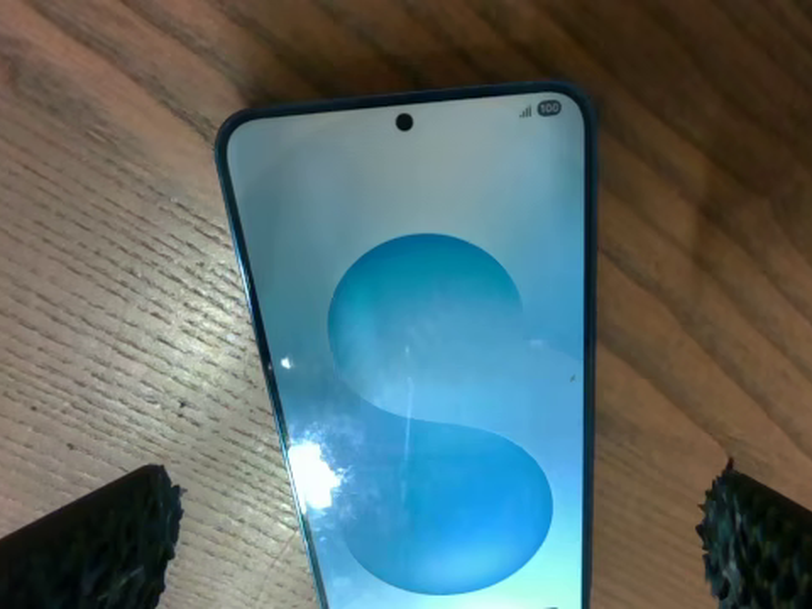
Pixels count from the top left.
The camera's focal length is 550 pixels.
tool tip to the phone at <416, 322> along axis - 0.039 m
wrist-cam end effector alignment to the phone at <416, 322> - left 0.006 m; up 0.014 m
